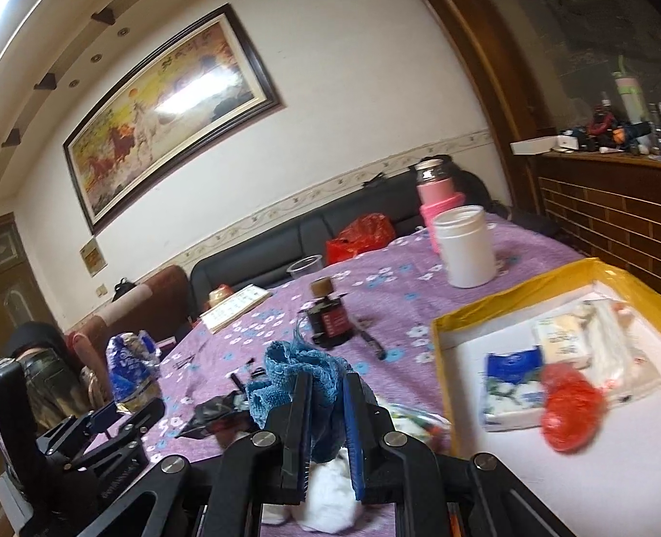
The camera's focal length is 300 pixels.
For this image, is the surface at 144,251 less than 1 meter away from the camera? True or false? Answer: False
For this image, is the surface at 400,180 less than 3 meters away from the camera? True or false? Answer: True
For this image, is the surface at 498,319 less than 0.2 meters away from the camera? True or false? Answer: False
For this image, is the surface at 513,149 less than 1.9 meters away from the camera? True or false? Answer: True
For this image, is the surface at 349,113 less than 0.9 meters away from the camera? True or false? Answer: False
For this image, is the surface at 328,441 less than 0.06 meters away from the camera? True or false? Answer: False
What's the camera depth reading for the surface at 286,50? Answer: 1.52 meters
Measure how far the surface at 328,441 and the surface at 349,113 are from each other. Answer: 1.84 meters
